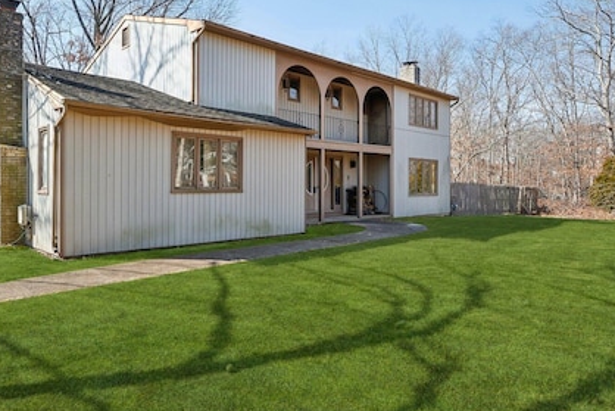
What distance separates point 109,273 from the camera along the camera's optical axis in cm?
652

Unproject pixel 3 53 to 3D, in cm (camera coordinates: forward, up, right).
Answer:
(942, 324, -650)

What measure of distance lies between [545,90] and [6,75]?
1268 inches

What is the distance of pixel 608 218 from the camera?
17860 millimetres

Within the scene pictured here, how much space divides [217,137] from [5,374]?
7.06 metres

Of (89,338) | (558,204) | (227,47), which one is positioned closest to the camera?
(89,338)

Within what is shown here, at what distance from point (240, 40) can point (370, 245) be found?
254 inches

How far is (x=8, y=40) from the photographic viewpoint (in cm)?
948

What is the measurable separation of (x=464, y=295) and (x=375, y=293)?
0.99 meters

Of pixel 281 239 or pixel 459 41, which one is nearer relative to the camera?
pixel 281 239

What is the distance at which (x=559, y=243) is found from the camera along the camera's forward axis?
9.61m

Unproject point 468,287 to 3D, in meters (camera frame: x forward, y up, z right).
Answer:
(5.68, -0.99, 1.94)

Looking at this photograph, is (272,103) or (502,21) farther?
(502,21)

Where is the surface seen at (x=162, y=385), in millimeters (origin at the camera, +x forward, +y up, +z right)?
(3071, -1198, -973)

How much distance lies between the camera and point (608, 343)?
393 cm

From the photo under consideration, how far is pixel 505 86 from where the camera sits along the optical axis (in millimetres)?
33918

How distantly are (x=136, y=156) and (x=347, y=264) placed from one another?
14.4 feet

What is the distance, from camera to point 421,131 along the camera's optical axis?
1794cm

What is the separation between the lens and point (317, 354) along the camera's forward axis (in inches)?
143

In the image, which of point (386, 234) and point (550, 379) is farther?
point (386, 234)

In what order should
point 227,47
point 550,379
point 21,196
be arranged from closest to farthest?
point 550,379 → point 21,196 → point 227,47

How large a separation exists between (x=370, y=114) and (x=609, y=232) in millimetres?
8951

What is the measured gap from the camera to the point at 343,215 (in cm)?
1575
